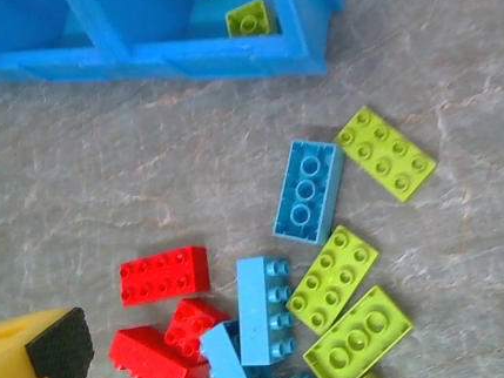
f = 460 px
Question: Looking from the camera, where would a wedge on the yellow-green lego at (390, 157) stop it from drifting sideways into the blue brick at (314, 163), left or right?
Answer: left

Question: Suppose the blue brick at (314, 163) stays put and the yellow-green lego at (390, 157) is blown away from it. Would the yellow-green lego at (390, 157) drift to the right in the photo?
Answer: yes

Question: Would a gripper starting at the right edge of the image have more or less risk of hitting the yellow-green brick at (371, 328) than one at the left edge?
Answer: more

